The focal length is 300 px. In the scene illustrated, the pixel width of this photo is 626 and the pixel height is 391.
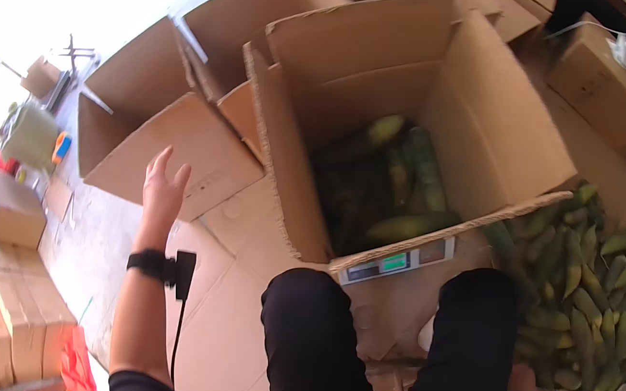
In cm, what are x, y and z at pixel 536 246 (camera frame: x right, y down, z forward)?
(70.3, 15.2, 73.1)

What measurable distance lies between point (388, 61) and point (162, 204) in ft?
1.468

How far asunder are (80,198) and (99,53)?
105.9 cm

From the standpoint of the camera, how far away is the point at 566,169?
0.272 metres

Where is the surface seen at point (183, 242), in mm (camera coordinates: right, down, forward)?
(-445, 152, 937)

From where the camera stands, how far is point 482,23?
34.5 cm

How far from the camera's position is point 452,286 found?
422 millimetres

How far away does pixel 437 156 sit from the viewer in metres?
0.689

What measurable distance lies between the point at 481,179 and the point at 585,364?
0.775m

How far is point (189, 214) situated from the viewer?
971mm

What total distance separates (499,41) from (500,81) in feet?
0.206

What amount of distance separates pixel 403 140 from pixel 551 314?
0.711 metres

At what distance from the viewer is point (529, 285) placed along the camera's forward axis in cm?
69.4

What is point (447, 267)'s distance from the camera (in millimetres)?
786

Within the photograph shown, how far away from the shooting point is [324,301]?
16.74 inches

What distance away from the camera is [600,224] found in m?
0.710

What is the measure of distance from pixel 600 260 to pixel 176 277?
120.4 centimetres

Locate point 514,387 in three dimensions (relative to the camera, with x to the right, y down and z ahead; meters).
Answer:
(0.383, 0.369, 0.382)
